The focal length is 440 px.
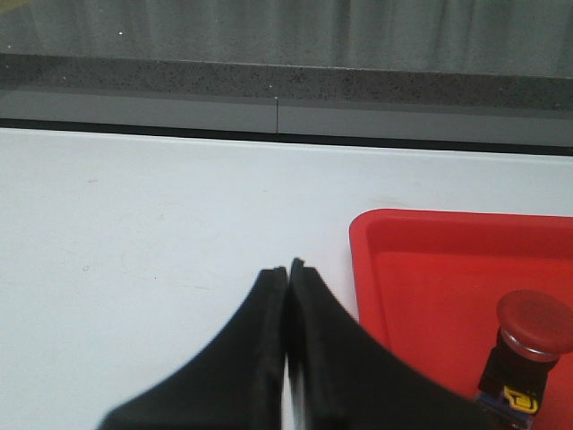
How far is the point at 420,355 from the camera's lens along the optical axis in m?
0.289

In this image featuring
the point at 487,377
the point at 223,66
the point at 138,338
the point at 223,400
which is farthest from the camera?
the point at 223,66

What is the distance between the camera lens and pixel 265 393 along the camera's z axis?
65 millimetres

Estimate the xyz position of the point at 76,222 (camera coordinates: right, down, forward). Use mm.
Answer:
(-192, 25, 402)

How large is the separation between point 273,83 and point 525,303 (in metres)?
0.365

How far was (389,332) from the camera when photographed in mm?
303

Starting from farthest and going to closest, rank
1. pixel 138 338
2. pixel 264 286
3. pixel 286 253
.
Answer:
1. pixel 286 253
2. pixel 138 338
3. pixel 264 286

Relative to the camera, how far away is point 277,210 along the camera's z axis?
42.7 centimetres

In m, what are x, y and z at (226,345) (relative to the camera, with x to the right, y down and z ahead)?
(-0.011, 0.027, 0.079)

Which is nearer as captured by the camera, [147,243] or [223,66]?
[147,243]

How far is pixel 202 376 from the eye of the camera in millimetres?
68

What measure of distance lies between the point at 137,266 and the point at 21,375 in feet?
0.354

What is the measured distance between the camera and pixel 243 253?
0.371 metres

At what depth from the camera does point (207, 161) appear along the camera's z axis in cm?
50.3

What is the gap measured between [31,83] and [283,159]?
0.317 m

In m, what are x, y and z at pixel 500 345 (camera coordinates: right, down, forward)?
(0.107, 0.075, 0.221)

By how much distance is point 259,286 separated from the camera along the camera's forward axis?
0.109 meters

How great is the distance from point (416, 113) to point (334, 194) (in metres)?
0.158

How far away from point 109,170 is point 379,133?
31.9cm

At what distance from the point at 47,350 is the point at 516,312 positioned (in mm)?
281

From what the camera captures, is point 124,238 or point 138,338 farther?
point 124,238

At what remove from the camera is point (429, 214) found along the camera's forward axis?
37.0cm
